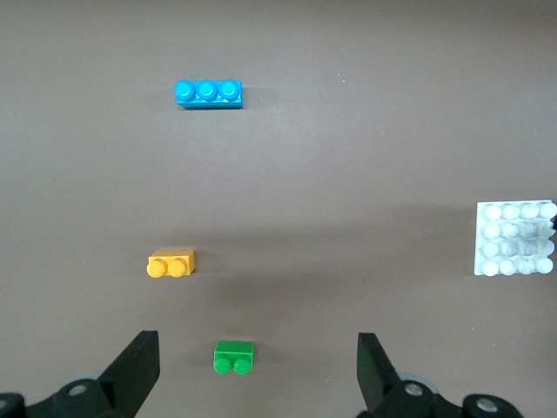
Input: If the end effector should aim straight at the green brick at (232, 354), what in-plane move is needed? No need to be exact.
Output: Left by 7 centimetres, then down by 20 centimetres
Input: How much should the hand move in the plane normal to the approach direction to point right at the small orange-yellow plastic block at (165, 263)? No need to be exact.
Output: Left by 17 centimetres, then down by 5 centimetres
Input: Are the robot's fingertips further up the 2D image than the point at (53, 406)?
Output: Yes
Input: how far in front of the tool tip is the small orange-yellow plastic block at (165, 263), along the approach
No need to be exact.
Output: 35 centimetres
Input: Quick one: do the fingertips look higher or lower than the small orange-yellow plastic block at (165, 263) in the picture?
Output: Lower
